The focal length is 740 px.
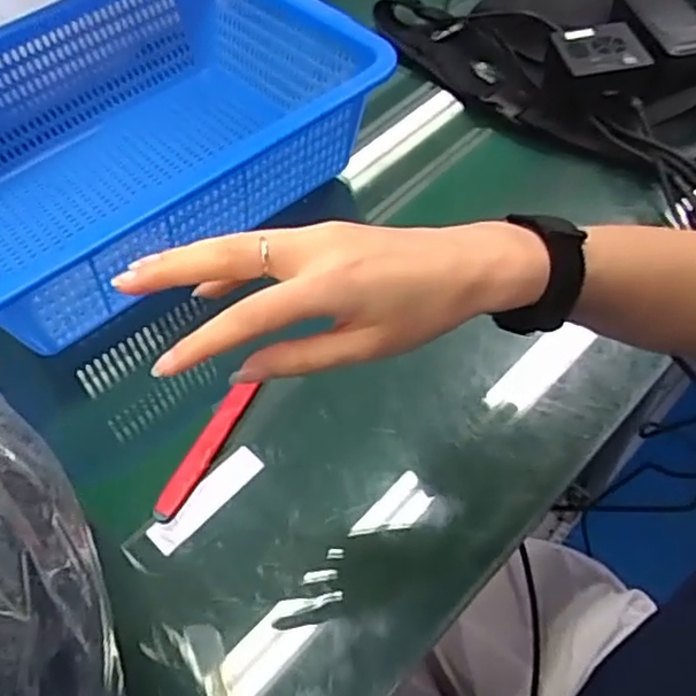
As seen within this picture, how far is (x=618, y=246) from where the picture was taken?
1.256 ft

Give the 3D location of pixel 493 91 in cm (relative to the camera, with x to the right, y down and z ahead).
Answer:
(14.0, -24.9, 71.0)

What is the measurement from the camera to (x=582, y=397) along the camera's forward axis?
1.708 ft

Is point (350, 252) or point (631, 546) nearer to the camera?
point (350, 252)

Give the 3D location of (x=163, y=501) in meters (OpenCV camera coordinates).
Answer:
(-0.121, 0.100, 0.481)

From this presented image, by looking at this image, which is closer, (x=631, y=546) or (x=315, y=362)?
(x=315, y=362)

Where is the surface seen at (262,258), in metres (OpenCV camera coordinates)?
(-0.037, -0.039, 0.315)

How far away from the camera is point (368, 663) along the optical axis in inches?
16.95

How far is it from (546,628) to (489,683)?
2.48 inches

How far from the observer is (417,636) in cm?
44.2

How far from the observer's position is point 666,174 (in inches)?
23.97

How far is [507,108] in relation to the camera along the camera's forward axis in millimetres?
691

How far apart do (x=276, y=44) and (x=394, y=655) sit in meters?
0.53

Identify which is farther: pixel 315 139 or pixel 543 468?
pixel 315 139

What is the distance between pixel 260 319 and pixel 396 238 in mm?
73

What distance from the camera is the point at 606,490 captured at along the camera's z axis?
81.7 centimetres

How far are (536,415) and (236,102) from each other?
0.44m

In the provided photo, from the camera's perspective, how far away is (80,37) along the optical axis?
2.224 ft

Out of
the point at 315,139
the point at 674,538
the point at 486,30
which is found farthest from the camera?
the point at 486,30

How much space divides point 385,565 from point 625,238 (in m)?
0.25

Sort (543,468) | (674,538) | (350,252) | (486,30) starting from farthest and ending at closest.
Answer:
(486,30) → (674,538) → (543,468) → (350,252)

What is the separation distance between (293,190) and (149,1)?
26.7 cm

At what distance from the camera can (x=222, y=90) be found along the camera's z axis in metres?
0.75
